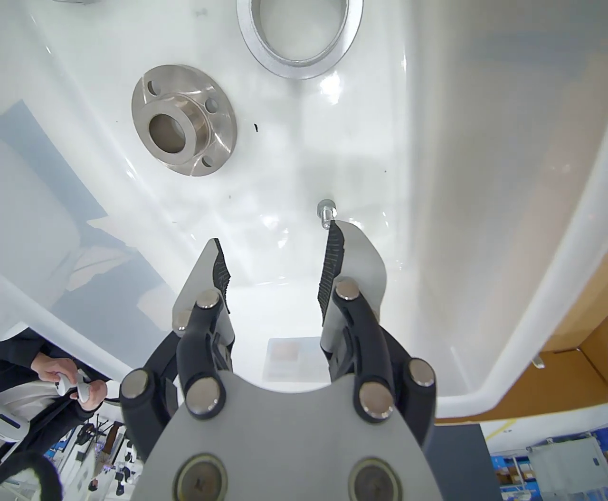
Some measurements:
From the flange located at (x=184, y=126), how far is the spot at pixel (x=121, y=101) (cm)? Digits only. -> 5.5
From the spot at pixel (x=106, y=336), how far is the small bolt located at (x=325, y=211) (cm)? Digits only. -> 14.4
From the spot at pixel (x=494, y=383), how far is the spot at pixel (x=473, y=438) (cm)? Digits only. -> 98.1
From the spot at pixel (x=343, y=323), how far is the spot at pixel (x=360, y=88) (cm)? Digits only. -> 10.9
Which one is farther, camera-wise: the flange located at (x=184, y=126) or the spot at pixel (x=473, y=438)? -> spot at pixel (x=473, y=438)
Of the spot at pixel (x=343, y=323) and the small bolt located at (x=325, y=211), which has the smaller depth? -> spot at pixel (x=343, y=323)
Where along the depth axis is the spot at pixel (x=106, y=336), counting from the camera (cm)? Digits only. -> 12.0
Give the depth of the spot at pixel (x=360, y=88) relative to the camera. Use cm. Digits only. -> 10.8
